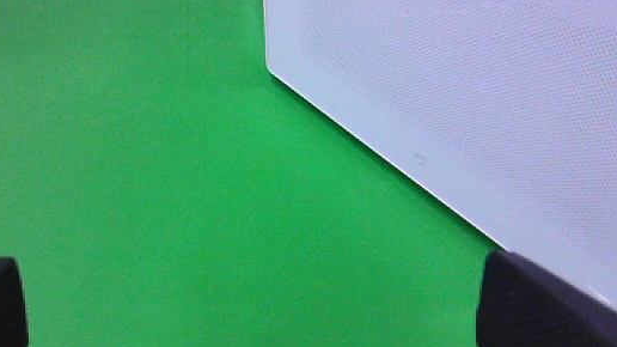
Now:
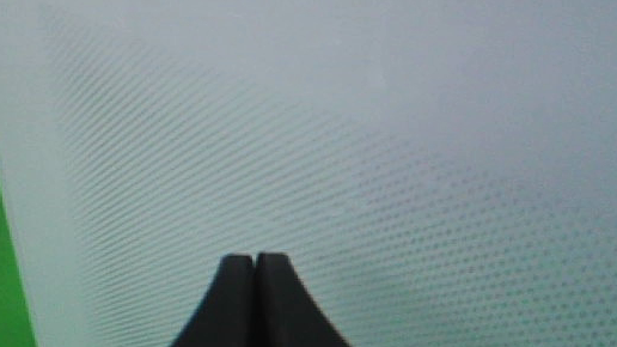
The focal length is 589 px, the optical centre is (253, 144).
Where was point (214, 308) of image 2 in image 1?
on the gripper
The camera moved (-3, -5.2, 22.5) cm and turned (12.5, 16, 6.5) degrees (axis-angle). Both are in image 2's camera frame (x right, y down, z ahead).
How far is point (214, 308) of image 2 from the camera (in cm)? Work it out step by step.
In image 1: it moves with the camera, so can't triangulate
Depth by eye ≈ 9.4 cm
